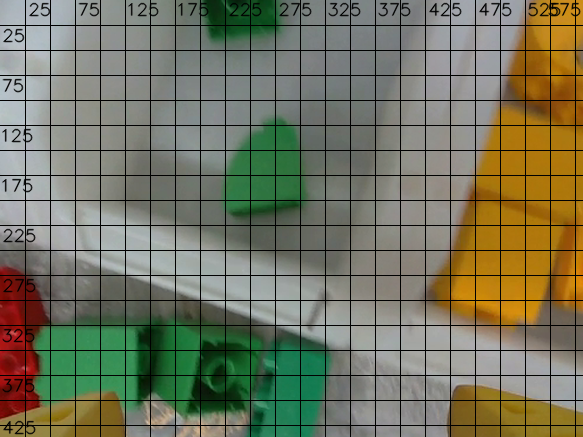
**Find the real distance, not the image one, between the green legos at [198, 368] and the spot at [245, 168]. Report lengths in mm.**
81 mm

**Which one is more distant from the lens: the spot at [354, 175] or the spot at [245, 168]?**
the spot at [354, 175]

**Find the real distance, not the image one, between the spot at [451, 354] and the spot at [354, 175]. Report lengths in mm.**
85 mm

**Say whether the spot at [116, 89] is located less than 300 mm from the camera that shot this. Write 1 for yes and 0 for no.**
1

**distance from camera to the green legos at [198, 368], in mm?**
179 mm

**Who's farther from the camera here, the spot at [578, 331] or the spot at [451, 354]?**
the spot at [578, 331]

